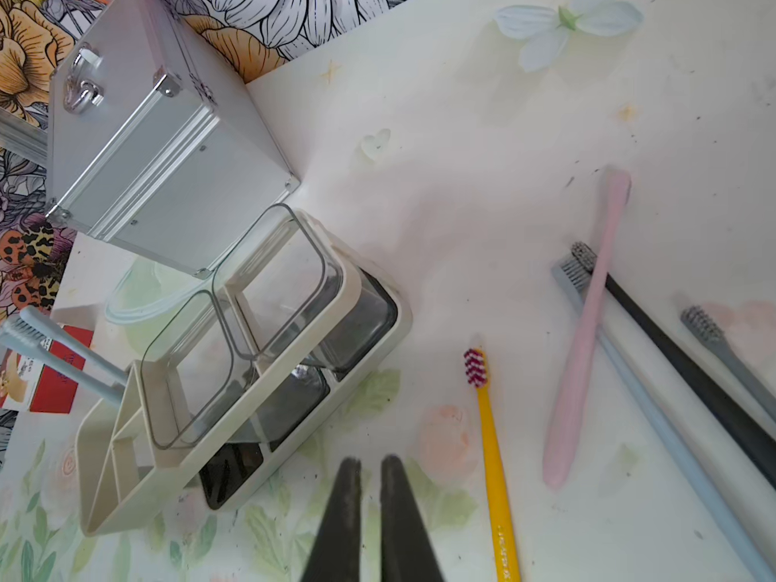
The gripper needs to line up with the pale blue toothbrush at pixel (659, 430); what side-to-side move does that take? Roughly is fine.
Right by 16 centimeters.
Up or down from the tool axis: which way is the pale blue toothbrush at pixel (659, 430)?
Down.
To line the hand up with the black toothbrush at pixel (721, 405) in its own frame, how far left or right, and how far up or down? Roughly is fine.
Right by 18 centimeters, down by 7 centimeters.
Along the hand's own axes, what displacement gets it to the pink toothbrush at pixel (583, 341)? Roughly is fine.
Right by 13 centimeters, down by 6 centimeters, forward by 13 centimeters.
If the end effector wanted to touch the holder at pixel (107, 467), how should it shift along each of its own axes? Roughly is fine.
Left by 17 centimeters, down by 14 centimeters, forward by 10 centimeters.
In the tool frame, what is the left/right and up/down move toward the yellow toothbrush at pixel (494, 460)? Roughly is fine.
Right by 8 centimeters, down by 13 centimeters.
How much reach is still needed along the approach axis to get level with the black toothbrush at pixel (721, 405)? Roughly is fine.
8 centimeters.
